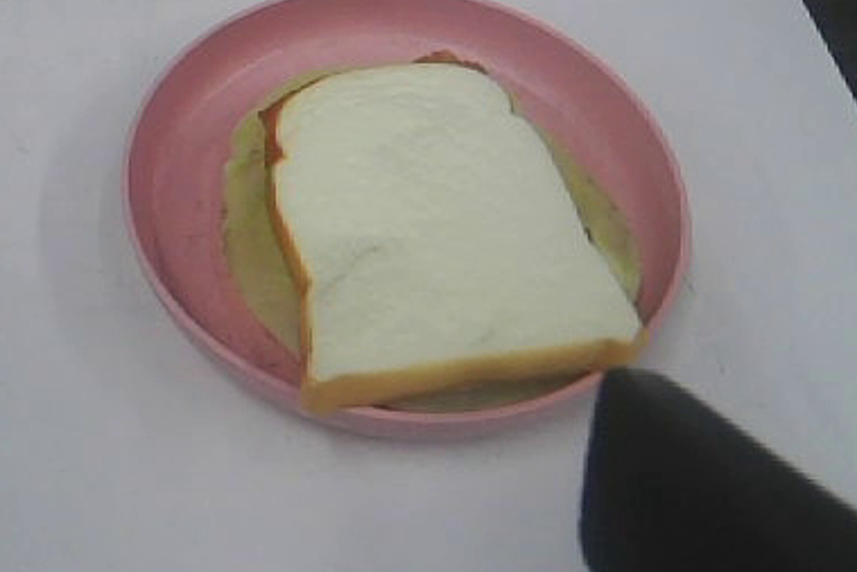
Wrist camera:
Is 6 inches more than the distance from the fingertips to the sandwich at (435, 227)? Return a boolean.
False
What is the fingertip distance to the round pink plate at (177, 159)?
Approx. 33.4 centimetres.
